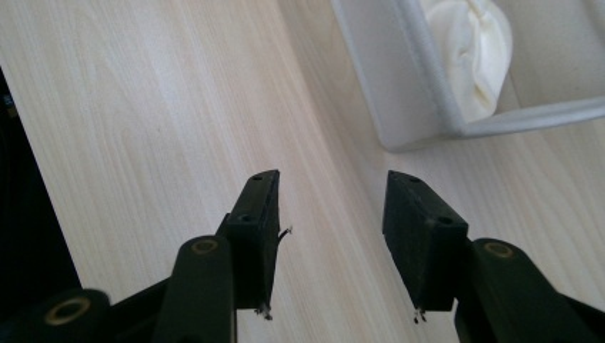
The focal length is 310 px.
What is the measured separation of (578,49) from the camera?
162 mm

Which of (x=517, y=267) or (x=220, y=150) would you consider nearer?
(x=517, y=267)

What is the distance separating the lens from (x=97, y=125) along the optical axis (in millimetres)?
229

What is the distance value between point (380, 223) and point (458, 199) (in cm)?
6.1

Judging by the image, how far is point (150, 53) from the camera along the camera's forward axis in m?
0.228

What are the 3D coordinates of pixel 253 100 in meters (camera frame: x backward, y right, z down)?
(-0.228, -0.036, -0.052)

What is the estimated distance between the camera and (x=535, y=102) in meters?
0.203

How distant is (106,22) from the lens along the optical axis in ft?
0.748

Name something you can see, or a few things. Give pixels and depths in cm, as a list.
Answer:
- cloth [467, 43]: 17.0 cm

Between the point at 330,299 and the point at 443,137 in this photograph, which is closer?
the point at 443,137

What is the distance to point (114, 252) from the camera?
9.07 inches

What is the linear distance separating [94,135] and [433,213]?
0.802ft

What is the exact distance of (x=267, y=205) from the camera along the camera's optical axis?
84mm

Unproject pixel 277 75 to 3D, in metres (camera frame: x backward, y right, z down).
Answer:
(-0.228, -0.018, -0.071)

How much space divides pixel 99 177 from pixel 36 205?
150 millimetres

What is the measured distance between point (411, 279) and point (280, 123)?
167 millimetres

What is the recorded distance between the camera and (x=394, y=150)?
0.716 feet

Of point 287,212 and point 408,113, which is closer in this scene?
point 408,113
